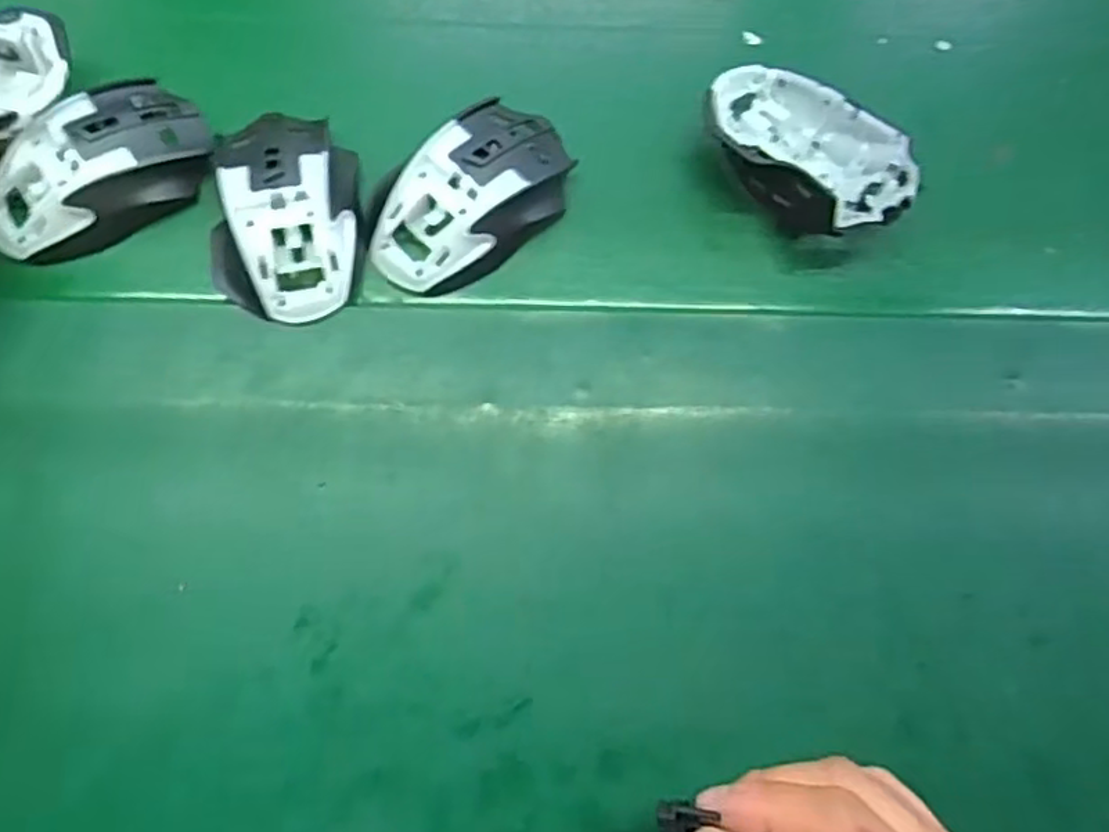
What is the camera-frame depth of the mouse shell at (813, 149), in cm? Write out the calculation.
Edges: (711, 83), (909, 208)
Real size parallel to the image plane ≈ 12.4 cm
Size in pixels = √((909 - 711)² + (208 - 83)²) = 234 px
Focal length ≈ 850 px
Distance = focal length · real size / size in pixels = 850 · 12.4 / 234 = 45.0 cm
